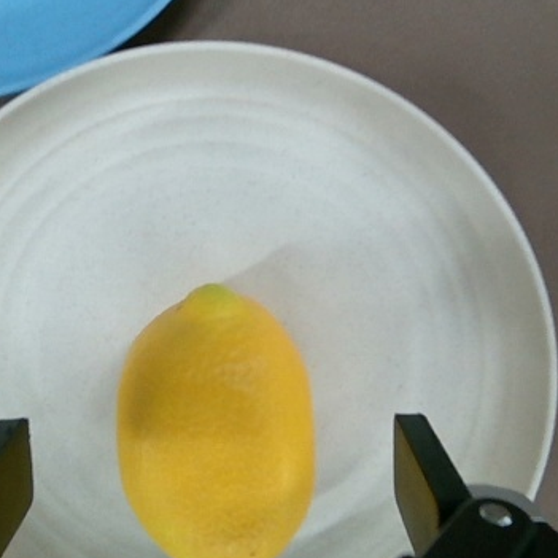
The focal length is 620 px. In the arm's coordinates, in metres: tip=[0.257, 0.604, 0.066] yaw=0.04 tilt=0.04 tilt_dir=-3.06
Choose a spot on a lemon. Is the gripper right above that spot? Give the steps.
Lemon: at (217, 433)
Going straight down, the gripper lands at: (216, 409)
Offset right in the picture ≈ 0.000 m
Offset up in the picture ≈ -0.007 m
Picture right, in the arm's axes = (cos(yaw), sin(yaw)) = (cos(0.04), sin(0.04)) = (0.999, 0.040)
Picture up, in the arm's axes = (-sin(yaw), cos(yaw)) = (-0.040, 0.999)
Move = offset right × picture right + offset up × picture up = 0.000 × (0.999, 0.040) + (-0.007) × (-0.040, 0.999) = (0.000, -0.007) m
New position = tip + move = (0.257, 0.604) + (0.000, -0.007) = (0.257, 0.597) m
Length of the move = √(0.000² + (-0.007)²) = 0.007 m
Lined up (within 0.02 m)? 0.007 < 0.02, so yes
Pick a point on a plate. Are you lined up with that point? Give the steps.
Plate: at (59, 250)
Going straight down, the gripper lands at: (216, 409)
Offset right in the picture ≈ -0.059 m
Offset up in the picture ≈ 0.036 m
Picture right, in the arm's axes = (cos(yaw), sin(yaw)) = (cos(0.04), sin(0.04)) = (0.999, 0.040)
Picture up, in the arm's axes = (-sin(yaw), cos(yaw)) = (-0.040, 0.999)
Move = offset right × picture right + offset up × picture up = -0.059 × (0.999, 0.040) + 0.036 × (-0.040, 0.999) = (-0.060, 0.034) m
New position = tip + move = (0.257, 0.604) + (-0.060, 0.034) = (0.197, 0.638) m
Length of the move = √((-0.060)² + 0.034²) = 0.069 m
Lined up (within 0.02 m)? 0.069 ≥ 0.02, so no
